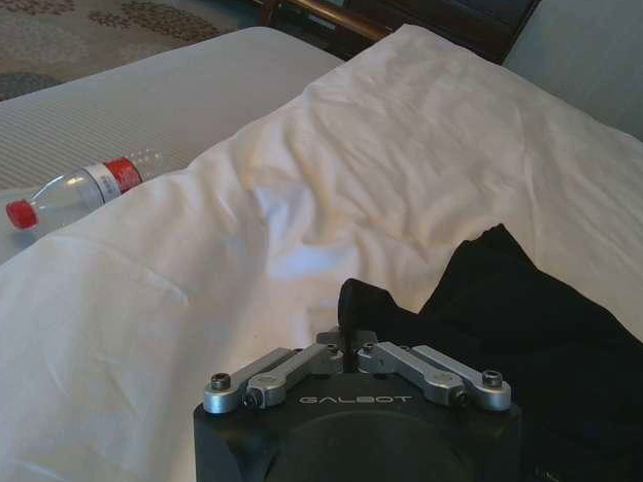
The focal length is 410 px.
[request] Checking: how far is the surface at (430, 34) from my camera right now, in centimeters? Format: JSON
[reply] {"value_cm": 137.8}
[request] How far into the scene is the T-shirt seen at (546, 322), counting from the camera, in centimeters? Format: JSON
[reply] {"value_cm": 32.1}
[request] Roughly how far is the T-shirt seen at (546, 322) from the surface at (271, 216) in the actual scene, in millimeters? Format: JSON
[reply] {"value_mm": 255}
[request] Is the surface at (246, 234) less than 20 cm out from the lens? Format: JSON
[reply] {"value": false}
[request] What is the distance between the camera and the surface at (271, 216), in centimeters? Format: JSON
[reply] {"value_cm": 39.4}
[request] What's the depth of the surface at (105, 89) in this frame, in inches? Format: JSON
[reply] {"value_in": 31.2}
